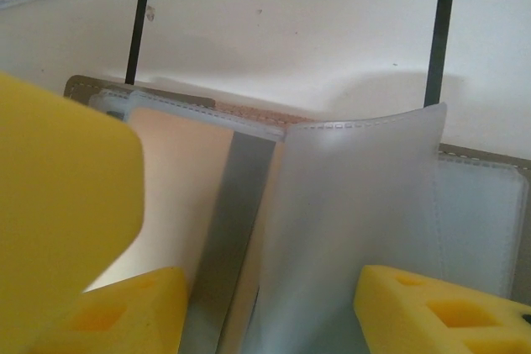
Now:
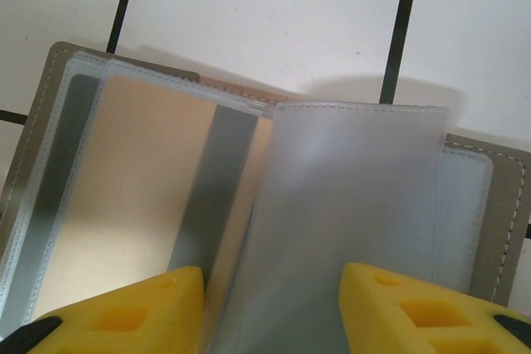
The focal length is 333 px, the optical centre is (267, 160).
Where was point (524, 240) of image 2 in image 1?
out of view
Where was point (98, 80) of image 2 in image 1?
[123, 113]
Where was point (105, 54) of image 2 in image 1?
[126, 86]
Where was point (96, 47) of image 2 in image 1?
[114, 78]
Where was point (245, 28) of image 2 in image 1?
[271, 45]
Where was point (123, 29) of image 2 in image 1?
[141, 55]
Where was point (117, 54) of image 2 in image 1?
[136, 84]
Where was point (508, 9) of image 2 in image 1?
out of view
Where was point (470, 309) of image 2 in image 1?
on the gripper
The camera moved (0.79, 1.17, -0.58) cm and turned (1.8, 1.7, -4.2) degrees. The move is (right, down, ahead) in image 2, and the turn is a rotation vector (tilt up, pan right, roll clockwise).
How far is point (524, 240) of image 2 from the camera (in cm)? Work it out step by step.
Match in image 1: out of view, so can't triangulate
Estimated depth ≈ 8.8 cm
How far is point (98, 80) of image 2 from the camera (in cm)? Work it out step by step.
Match in image 1: (123, 113)
Lens distortion: small
With the camera's turn undone = (123, 113) rotated by (-1.8, -1.7, 4.2) degrees = (115, 112)
Shift in y = 112 - 80 = 32 px
Pixels from centre = 112 - 160 = -48 px
Depth = (focal length · move down - pixels from centre · move ahead) / shift = (333 · 1.17 - (-48) · (-0.58)) / 32 = (389.61 - 27.84) / 32 = 361.77 / 32 = 11.3 cm
